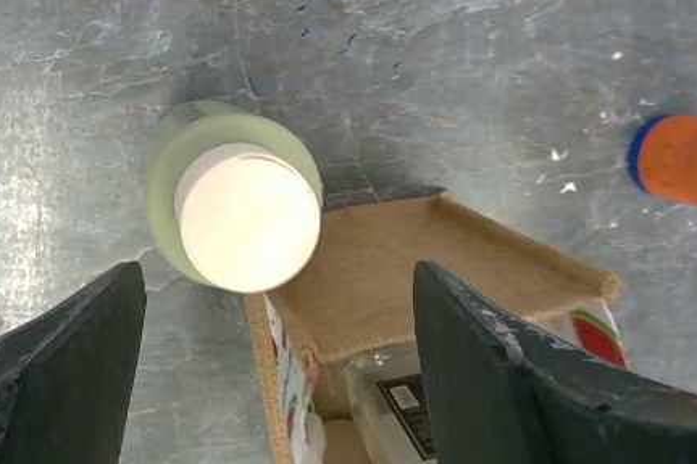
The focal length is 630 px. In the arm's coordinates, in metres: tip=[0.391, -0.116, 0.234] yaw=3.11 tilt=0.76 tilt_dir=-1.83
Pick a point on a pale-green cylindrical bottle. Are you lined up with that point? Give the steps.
Pale-green cylindrical bottle: at (234, 184)
Where the gripper would land, going straight down: (238, 225)
Error right in the picture ≈ 0.000 m
Error up in the picture ≈ 0.014 m
Picture right, in the arm's axes = (cos(yaw), sin(yaw)) = (cos(3.11), sin(3.11)) = (-1.000, 0.032)
Picture up, in the arm's axes = (-sin(yaw), cos(yaw)) = (-0.032, -1.000)
Move = error right * picture right + error up * picture up = 0.000 * (-1.000, 0.032) + 0.014 * (-0.032, -1.000) = (0.000, -0.014) m
Target = tip + move = (0.391, -0.116) + (0.000, -0.014) = (0.391, -0.130) m
Length of the move = sqrt(0.000^2 + (-0.014)^2) = 0.014 m
Lined up (within 0.02 m)? 0.014 < 0.02, so yes
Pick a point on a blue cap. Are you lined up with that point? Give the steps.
Blue cap: at (647, 128)
Where the gripper would land, going straight down: (238, 225)
Error right in the picture ≈ 0.295 m
Error up in the picture ≈ 0.023 m
Picture right, in the arm's axes = (cos(yaw), sin(yaw)) = (cos(3.11), sin(3.11)) = (-1.000, 0.032)
Picture up, in the arm's axes = (-sin(yaw), cos(yaw)) = (-0.032, -1.000)
Move = error right * picture right + error up * picture up = 0.295 * (-1.000, 0.032) + 0.023 * (-0.032, -1.000) = (-0.296, -0.014) m
Target = tip + move = (0.391, -0.116) + (-0.296, -0.014) = (0.095, -0.130) m
Length of the move = sqrt((-0.296)^2 + (-0.014)^2) = 0.296 m
Lined up (within 0.02 m)? 0.296 >= 0.02, so no
